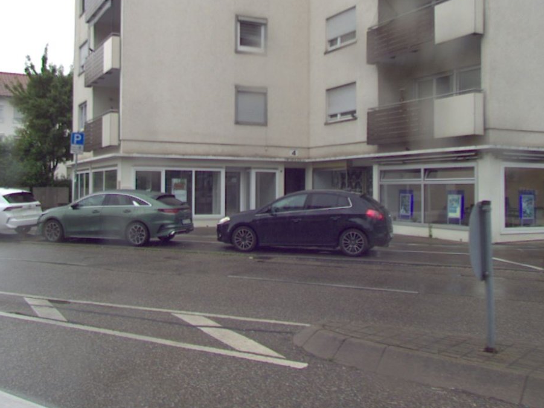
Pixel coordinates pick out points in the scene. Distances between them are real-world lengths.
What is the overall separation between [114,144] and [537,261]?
1527cm

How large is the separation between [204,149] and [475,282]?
10571 millimetres

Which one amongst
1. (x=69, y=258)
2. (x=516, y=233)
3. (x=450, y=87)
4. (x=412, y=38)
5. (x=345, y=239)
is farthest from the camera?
(x=450, y=87)

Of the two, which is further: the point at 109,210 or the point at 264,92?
the point at 264,92

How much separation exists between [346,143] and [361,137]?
956 mm

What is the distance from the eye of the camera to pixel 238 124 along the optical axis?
2351 cm

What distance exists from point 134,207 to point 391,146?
31.5 ft

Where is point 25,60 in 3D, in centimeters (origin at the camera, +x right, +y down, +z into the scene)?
(-1468, -827, 3426)

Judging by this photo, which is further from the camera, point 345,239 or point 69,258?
point 345,239

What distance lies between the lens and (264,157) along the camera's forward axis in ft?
79.2

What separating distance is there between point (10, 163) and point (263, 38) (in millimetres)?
18441

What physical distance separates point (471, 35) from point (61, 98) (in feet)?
79.1

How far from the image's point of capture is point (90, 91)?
2565 cm

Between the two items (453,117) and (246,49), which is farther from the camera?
(246,49)

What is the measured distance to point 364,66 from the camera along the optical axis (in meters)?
21.9

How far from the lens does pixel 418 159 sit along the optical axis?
64.5ft

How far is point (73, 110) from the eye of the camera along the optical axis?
94.6 ft

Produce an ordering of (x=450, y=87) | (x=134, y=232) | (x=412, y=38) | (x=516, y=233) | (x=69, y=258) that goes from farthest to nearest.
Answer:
(x=450, y=87)
(x=412, y=38)
(x=516, y=233)
(x=134, y=232)
(x=69, y=258)

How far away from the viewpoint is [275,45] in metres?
24.3

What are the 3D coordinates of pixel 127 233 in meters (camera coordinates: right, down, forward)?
(-3.80, 0.77, 15.52)

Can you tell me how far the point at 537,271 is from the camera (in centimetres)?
1109

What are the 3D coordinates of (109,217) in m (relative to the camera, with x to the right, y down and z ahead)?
(-4.27, 0.36, 15.53)

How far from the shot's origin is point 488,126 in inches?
684
